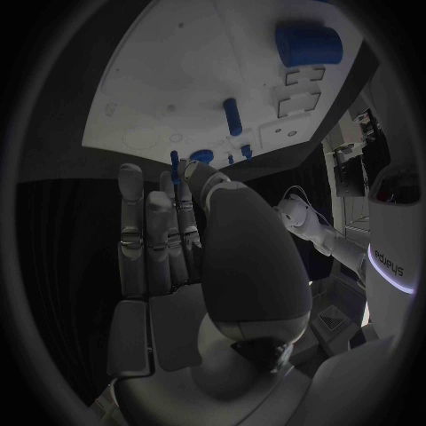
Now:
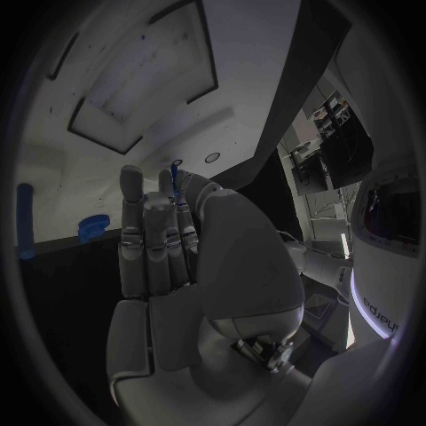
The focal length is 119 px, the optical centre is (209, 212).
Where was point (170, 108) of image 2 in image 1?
[298, 112]
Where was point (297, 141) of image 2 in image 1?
[342, 140]
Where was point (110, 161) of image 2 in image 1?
[257, 118]
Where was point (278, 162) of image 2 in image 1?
[322, 157]
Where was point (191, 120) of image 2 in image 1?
[294, 114]
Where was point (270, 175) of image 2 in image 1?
[312, 167]
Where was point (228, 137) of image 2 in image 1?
[303, 126]
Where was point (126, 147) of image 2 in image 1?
[280, 117]
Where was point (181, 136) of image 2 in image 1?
[288, 120]
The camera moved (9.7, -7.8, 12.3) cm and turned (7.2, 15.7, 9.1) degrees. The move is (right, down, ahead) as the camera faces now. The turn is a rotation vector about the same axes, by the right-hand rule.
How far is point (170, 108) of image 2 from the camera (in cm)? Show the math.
Match in image 1: (298, 112)
Lens distortion: too large to triangulate
Depth ~ 5.4 cm
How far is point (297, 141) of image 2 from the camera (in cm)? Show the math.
Match in image 1: (342, 140)
Lens distortion: too large to triangulate
Depth ~ 106.2 cm
